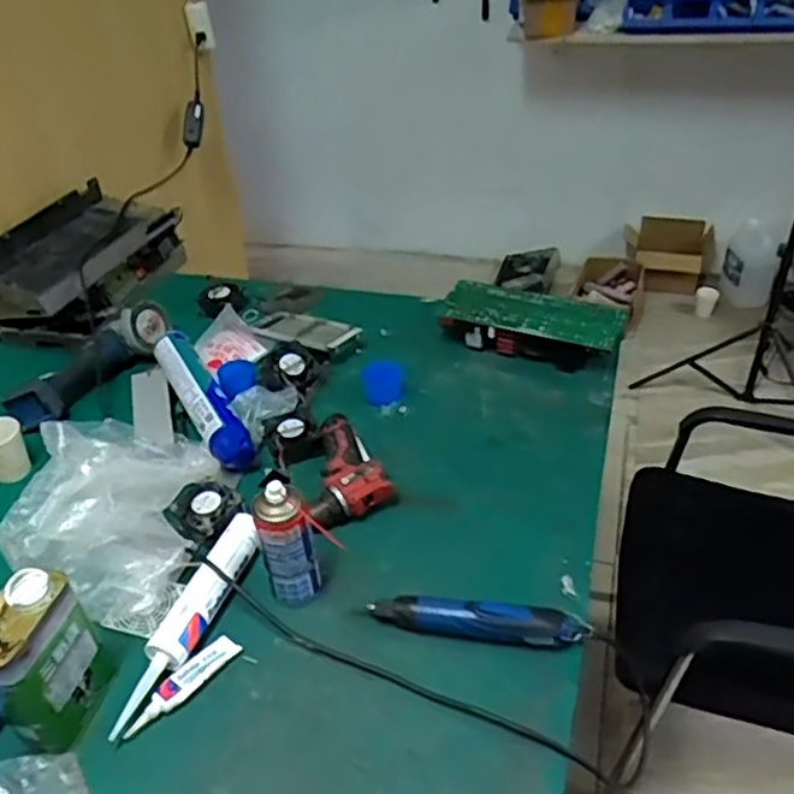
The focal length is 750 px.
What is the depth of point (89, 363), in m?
1.269
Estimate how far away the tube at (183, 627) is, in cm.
92.3
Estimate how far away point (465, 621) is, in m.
0.878
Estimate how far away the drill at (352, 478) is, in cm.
111.0
